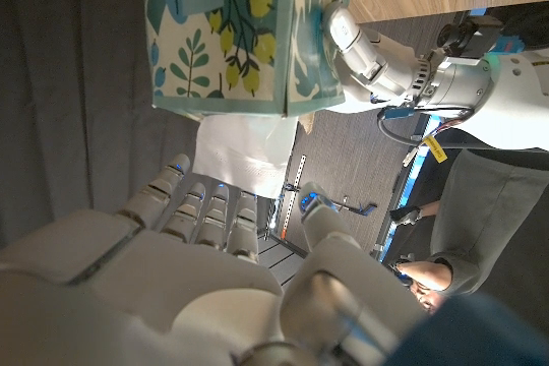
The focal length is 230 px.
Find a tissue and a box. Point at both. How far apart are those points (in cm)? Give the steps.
Tissue: pixel (242, 153), depth ~ 13.7 cm
Box: pixel (230, 51), depth ~ 11.0 cm
Offset across the image ~ 4.1 cm
Depth offset = 13.7 - 11.0 = 2.7 cm
Distance = sqrt(offset across the image**2 + depth offset**2) = sqrt(4.1**2 + 2.7**2) = 4.9 cm
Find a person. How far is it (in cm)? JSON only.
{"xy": [484, 203], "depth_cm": 115.7}
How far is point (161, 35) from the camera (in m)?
0.133
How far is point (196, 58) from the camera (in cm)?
12.3
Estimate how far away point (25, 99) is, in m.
0.453
